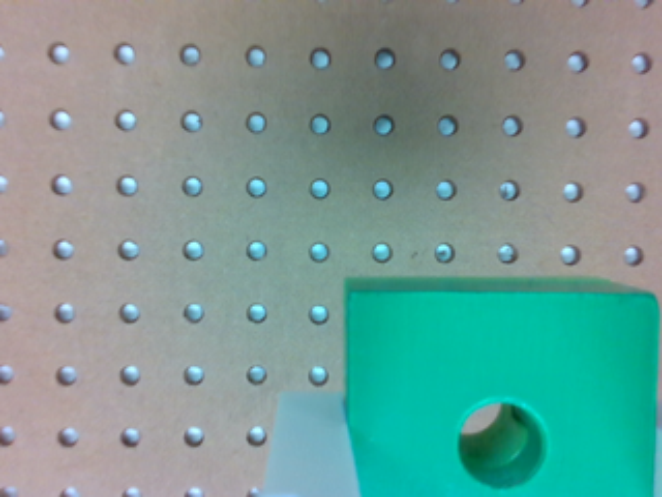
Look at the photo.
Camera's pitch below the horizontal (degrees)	85
